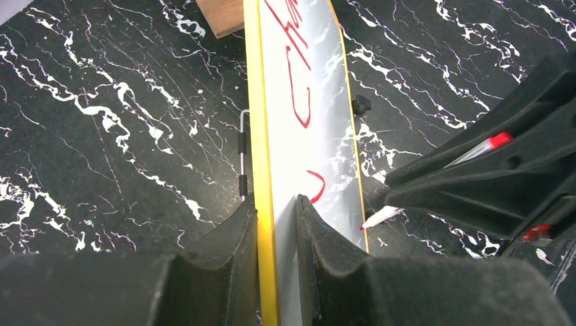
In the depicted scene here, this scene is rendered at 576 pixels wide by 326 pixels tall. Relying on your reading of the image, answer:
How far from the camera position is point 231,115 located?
39.3 centimetres

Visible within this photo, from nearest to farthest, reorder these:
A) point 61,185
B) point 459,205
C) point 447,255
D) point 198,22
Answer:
point 459,205, point 61,185, point 447,255, point 198,22

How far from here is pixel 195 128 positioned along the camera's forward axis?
38.5 cm

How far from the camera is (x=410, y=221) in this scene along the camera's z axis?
1.276 feet

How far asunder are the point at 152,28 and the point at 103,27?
65 mm

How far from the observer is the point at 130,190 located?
1.189 ft

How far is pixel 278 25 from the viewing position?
0.170 meters

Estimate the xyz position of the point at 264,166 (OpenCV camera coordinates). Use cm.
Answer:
(-0.8, 0.0, 13.3)

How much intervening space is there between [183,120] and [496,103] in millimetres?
457

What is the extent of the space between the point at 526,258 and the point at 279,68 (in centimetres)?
44.6

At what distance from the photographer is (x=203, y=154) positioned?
380 mm

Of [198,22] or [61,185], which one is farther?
[198,22]

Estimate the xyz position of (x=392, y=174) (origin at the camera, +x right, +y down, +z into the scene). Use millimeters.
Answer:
(83, 6, 219)

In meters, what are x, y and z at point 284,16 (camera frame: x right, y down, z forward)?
(0.001, -0.094, 0.184)

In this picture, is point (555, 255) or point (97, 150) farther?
point (555, 255)

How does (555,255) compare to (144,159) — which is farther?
(555,255)

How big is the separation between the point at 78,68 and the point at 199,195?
236 mm

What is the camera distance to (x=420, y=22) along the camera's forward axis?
45.0cm

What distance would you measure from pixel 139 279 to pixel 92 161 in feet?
1.302

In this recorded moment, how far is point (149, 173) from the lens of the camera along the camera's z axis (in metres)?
0.369

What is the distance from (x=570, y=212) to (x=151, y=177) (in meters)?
0.385

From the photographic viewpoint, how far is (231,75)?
404 mm

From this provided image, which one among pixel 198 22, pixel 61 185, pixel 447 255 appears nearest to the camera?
pixel 61 185
